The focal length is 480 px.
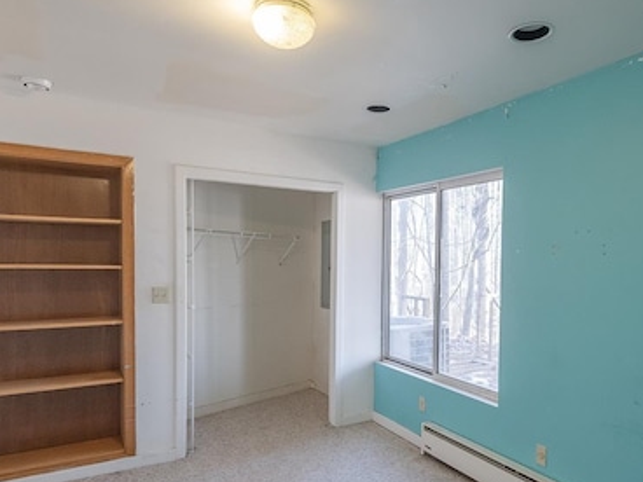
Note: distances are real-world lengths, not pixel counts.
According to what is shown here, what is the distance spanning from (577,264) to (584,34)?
107cm

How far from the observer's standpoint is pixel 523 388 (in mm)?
2621

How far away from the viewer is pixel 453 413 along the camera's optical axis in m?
3.13

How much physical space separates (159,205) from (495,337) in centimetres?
235

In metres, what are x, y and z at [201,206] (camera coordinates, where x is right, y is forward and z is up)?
(-1.01, 4.31, 0.28)

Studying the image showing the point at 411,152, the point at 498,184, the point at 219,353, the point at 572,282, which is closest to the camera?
the point at 572,282

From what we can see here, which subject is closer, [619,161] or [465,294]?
[619,161]

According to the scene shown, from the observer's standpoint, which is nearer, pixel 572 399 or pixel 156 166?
pixel 572 399

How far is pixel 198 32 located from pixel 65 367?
7.85 feet

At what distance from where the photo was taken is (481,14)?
1877mm

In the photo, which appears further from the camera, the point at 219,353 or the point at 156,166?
the point at 219,353

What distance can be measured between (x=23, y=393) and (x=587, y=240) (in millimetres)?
3427

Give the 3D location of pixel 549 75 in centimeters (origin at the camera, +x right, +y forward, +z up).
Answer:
(116, 242, 83)

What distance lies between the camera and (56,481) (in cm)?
302

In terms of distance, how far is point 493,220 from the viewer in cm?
304

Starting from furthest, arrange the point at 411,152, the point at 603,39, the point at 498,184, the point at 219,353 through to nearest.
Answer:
the point at 219,353
the point at 411,152
the point at 498,184
the point at 603,39

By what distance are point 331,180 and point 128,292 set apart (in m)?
1.68

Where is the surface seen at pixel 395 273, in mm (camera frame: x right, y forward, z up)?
(640, 4040, -282)

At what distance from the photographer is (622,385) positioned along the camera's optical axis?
2121 millimetres

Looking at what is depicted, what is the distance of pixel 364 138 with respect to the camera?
151 inches

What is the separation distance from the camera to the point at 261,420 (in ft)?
13.4

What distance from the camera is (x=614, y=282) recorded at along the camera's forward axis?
86.3 inches

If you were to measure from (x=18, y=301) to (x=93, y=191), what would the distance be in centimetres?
84
